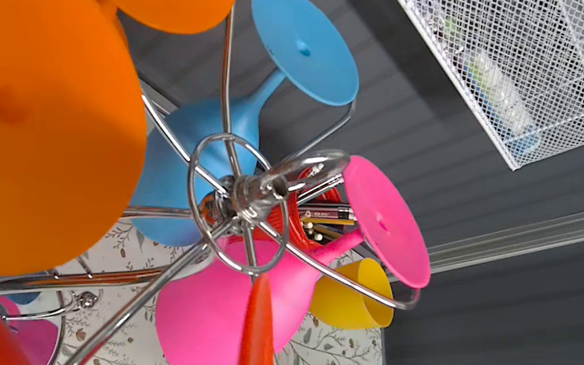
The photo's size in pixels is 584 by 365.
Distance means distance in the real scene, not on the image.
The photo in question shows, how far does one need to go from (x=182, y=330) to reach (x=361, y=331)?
0.604 meters

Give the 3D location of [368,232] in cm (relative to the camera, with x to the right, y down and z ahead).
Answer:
(3.6, 2.4, 23.1)

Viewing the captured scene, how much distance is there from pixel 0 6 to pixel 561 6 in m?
0.452

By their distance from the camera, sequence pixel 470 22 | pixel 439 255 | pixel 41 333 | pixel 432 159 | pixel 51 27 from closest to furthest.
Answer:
pixel 51 27, pixel 41 333, pixel 470 22, pixel 432 159, pixel 439 255

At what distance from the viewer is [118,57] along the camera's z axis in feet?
0.397

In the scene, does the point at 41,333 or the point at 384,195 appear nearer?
the point at 384,195

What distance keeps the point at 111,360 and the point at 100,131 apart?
39.8 centimetres

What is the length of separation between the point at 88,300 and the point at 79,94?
383 mm

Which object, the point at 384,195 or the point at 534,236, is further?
the point at 534,236

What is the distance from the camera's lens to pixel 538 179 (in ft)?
2.561

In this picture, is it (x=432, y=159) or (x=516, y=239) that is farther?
(x=516, y=239)

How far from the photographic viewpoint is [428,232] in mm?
939

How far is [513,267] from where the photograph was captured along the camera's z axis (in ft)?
2.966

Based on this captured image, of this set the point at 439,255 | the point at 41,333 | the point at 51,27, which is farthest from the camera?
the point at 439,255

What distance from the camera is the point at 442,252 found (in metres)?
0.977

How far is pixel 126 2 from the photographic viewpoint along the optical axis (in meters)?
0.144

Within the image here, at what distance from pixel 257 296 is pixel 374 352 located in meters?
0.822

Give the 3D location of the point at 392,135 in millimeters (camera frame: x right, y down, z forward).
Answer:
(146, -66, 704)

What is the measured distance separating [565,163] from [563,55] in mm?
362

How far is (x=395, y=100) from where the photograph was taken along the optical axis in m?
0.645

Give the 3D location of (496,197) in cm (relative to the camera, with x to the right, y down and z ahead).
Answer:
(34.6, 2.5, 82.9)

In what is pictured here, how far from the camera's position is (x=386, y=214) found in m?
0.257

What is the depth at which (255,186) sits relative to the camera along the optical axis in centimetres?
17.5
